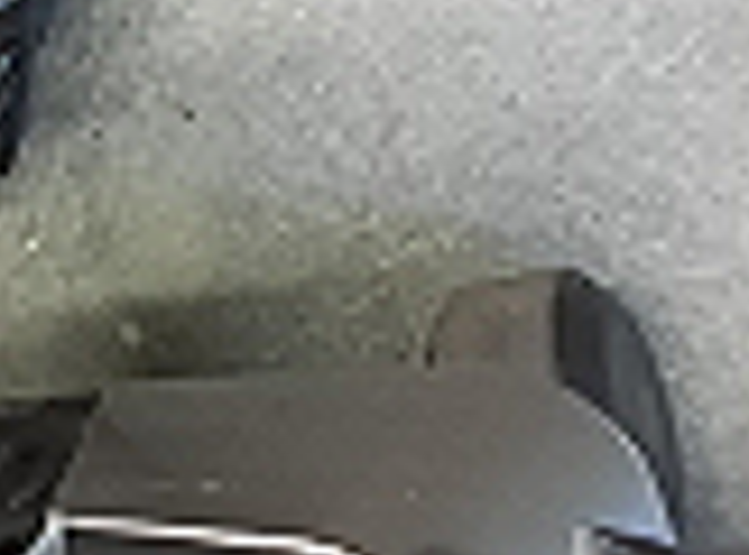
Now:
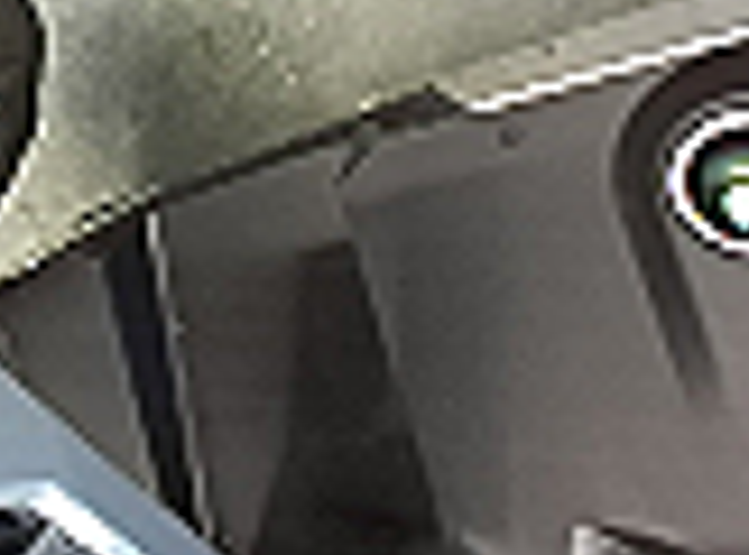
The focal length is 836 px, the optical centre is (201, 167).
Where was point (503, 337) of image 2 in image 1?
out of view
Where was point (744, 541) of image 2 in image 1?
out of view
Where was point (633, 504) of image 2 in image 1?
out of view
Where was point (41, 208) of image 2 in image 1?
out of view
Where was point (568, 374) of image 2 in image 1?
out of view
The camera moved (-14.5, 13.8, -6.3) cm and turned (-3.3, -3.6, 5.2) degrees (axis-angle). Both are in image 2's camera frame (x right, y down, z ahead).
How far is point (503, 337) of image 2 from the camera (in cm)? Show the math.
Match in image 1: out of view, so can't triangulate
Depth by eye: about 36.4 cm
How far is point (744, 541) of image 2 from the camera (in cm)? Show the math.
Match in image 1: out of view, so can't triangulate
Depth by eye: about 31.1 cm
